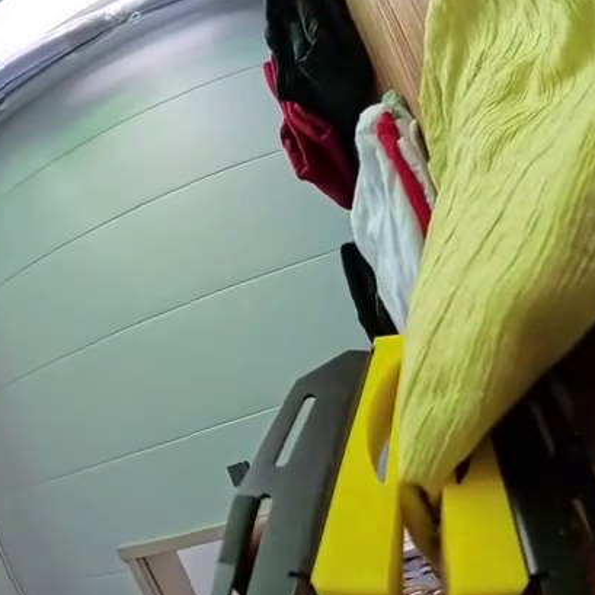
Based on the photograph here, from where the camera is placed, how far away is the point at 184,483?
2091 mm

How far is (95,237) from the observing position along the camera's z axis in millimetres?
2397

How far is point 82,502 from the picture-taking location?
7.194 ft

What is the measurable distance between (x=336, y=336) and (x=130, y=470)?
1.400m

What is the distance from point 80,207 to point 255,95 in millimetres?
1239

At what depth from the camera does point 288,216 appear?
2.172 metres

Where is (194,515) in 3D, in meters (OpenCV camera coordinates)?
(-0.633, 1.146, 2.060)

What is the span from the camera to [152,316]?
88.47 inches

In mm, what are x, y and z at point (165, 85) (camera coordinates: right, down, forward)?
(-919, -1355, 2501)

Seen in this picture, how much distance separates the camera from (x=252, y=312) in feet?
7.020

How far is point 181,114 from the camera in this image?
2426mm

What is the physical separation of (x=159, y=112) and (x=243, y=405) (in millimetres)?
1830

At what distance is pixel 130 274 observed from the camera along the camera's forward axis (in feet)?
7.581

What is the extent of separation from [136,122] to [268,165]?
99.4 centimetres

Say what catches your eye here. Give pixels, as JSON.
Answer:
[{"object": "yellow-green garment", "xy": [554, 127]}]
